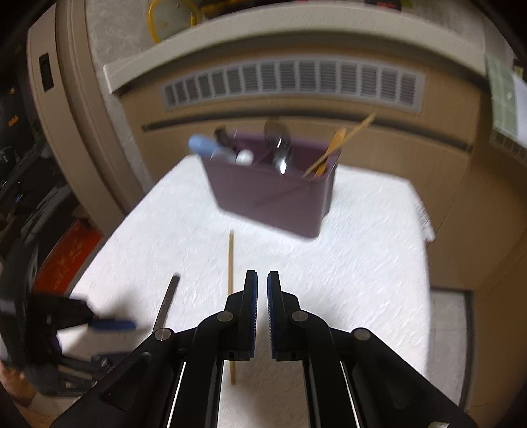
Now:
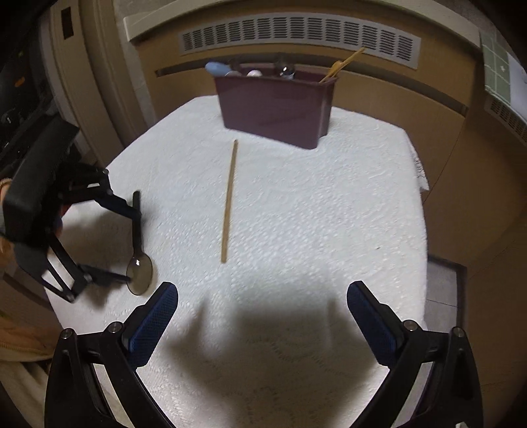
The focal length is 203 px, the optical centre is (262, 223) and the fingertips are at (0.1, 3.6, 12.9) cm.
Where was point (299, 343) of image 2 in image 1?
out of view
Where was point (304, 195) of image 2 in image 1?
[307, 307]
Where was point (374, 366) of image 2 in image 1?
out of view
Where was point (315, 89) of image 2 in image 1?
[314, 182]
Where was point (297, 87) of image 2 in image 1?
[293, 180]
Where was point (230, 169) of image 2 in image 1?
[228, 276]
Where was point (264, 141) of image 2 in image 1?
[262, 231]
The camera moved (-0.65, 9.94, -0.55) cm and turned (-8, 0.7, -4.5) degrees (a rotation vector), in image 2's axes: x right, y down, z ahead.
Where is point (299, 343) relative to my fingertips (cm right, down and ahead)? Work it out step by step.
Match in image 1: out of view, so can't triangulate
Estimated depth ≈ 13.5 cm
Right of the camera ≈ 2.9 cm
Down from the camera ≈ 9.3 cm
From the fingertips = (right, down, depth) − fingertips = (2.9, 9.3, 13.5) − (0.1, 3.6, 12.9) = (2.8, 5.7, 0.6) cm
Would the fingertips close on that exact spot? no
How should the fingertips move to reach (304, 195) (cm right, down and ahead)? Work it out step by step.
Match in image 1: (307, 307)
Lens distortion: too large to triangulate
Estimated depth ≈ 22.5 cm
Right of the camera = (x − centre x) × depth / focal length = (304 − 262) × 22.5 / 203 = 4.7 cm
Down from the camera = (y − centre y) × depth / focal length = (195 − 223) × 22.5 / 203 = -3.1 cm
From the fingertips = (right, down, depth) − fingertips = (4.7, -3.1, 22.5) − (0.1, 3.6, 12.9) = (4.6, -6.7, 9.6) cm
Would the fingertips close on that exact spot? no
